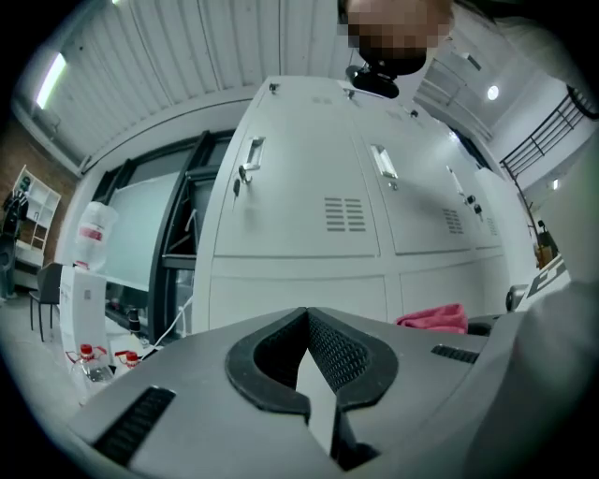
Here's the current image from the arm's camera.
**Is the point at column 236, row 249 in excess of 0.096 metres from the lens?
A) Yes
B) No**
A

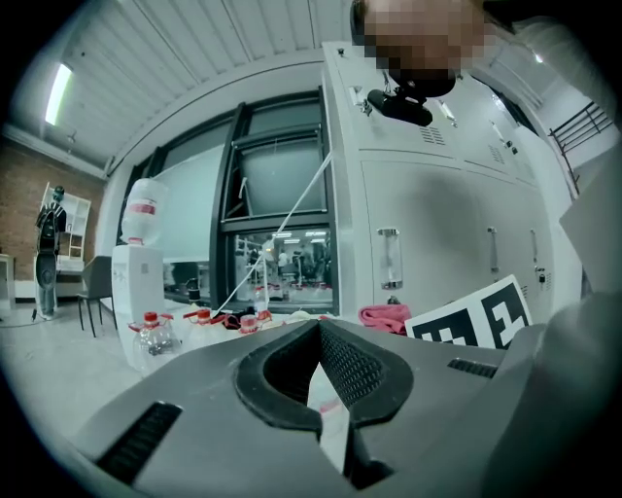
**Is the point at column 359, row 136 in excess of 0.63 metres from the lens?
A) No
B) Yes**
A

